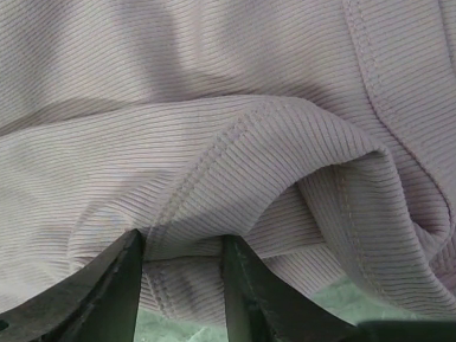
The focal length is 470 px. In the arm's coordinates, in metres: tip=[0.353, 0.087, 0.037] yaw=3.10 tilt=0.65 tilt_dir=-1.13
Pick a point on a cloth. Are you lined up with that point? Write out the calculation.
Cloth: at (323, 82)
Spot straight below the gripper: (181, 243)
Offset right in the picture ≈ 0.039 m
Offset up in the picture ≈ 0.050 m
Picture right, in the arm's axes = (cos(yaw), sin(yaw)) = (cos(3.10), sin(3.10)) = (-0.999, 0.042)
Picture up, in the arm's axes = (-sin(yaw), cos(yaw)) = (-0.042, -0.999)
Move = offset right × picture right + offset up × picture up = 0.039 × (-0.999, 0.042) + 0.050 × (-0.042, -0.999) = (-0.041, -0.048) m
New position = tip + move = (0.353, 0.087) + (-0.041, -0.048) = (0.312, 0.039) m
Length of the move = √((-0.041)² + (-0.048)²) = 0.063 m
Lined up (within 0.02 m)? 0.063 ≥ 0.02, so no
